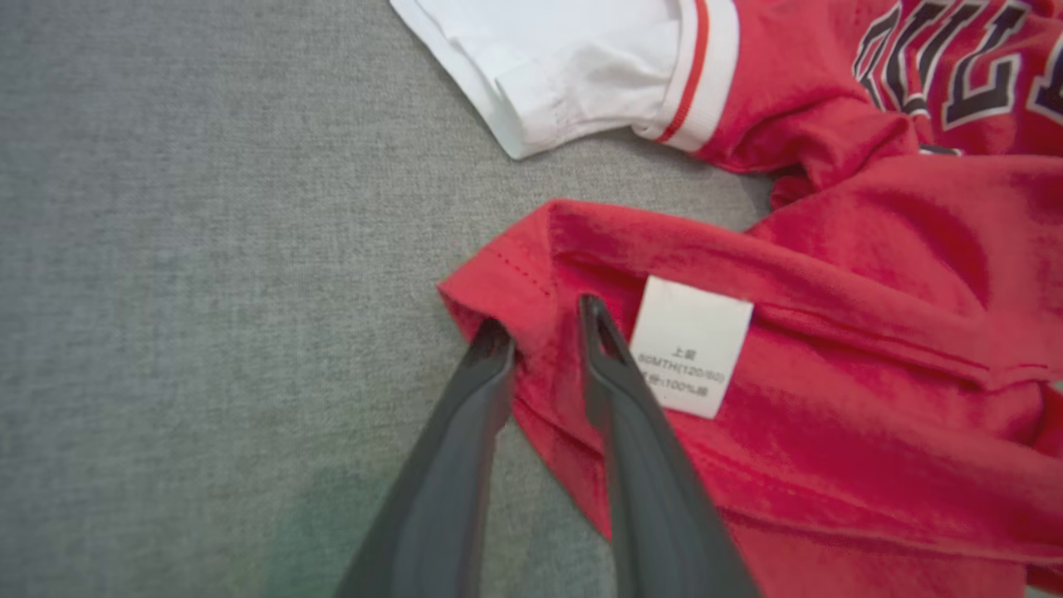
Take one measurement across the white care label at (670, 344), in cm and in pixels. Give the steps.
Real span: about 2.7 cm
Opposite edges: (632, 334), (736, 362)
Span in the image = sqrt((736 - 632)^2 + (362 - 334)^2) = 108 px
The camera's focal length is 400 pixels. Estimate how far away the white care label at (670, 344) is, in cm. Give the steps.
Distance from the camera = focal length * real span / span in the image = 400 * 2.7 / 108 = 10.0 cm
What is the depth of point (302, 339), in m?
0.09
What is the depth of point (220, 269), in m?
0.09
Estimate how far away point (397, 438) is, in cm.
9.2
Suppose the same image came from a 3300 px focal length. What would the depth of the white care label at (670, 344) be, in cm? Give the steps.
Distance from the camera = focal length * real span / span in the image = 3300 * 2.7 / 108 = 82.5 cm
